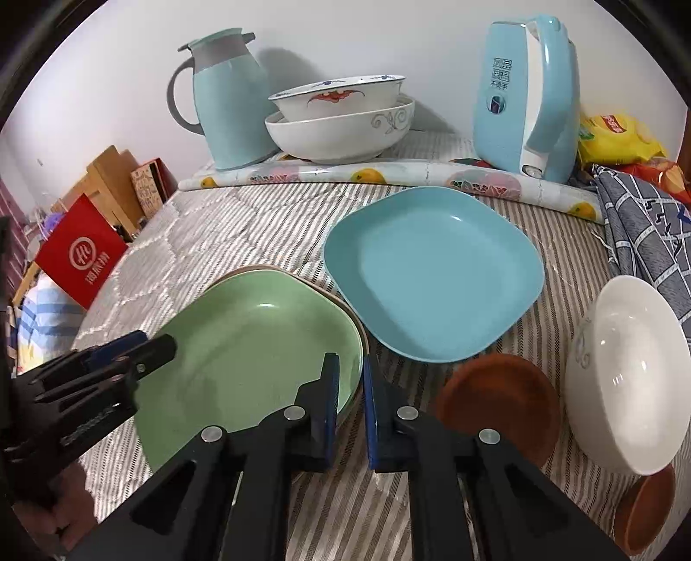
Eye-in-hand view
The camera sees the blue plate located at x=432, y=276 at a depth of 0.19 m.
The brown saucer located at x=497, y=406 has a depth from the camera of 0.12 m.
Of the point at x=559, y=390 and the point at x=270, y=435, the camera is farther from the point at x=559, y=390.
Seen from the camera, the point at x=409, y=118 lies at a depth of 0.26 m.
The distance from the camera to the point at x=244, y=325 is 0.18 m.
